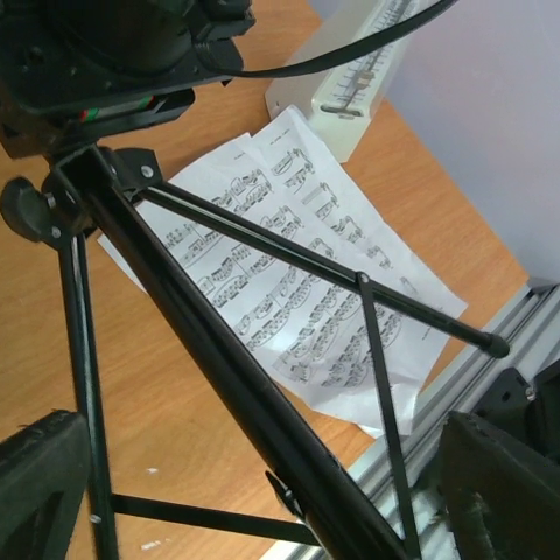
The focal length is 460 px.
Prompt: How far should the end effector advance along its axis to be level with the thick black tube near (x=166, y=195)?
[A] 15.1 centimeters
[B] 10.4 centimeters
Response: A

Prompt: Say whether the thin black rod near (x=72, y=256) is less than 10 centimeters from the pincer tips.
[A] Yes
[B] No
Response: B

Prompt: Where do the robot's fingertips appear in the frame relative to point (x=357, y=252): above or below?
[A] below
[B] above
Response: A

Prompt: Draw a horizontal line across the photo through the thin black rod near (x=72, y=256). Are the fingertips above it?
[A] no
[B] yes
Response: A

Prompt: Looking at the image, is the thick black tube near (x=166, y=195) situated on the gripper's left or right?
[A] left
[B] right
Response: A

